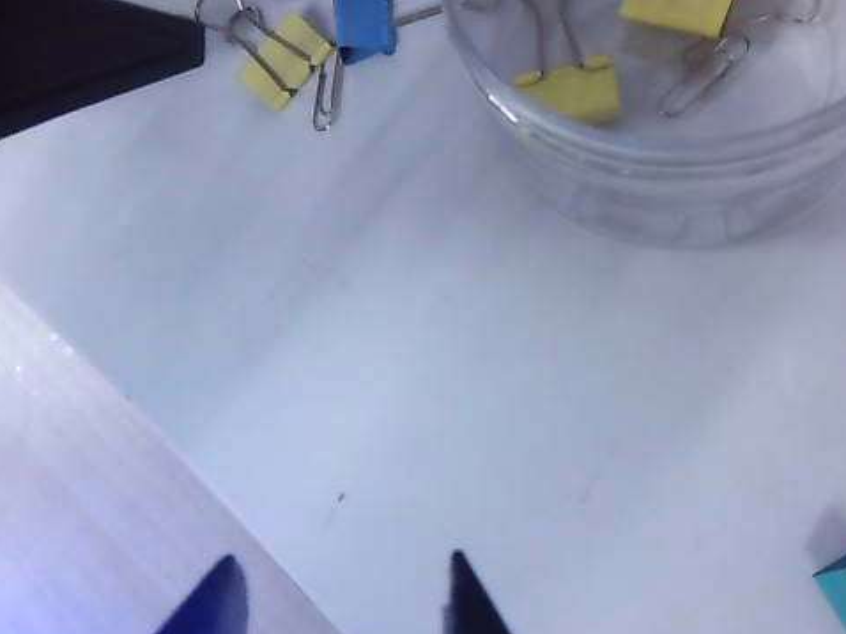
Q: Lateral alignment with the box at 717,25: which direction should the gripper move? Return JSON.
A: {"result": "right"}
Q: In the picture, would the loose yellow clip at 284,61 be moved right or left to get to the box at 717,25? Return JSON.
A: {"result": "right"}
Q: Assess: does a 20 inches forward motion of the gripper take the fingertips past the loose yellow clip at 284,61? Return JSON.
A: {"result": true}
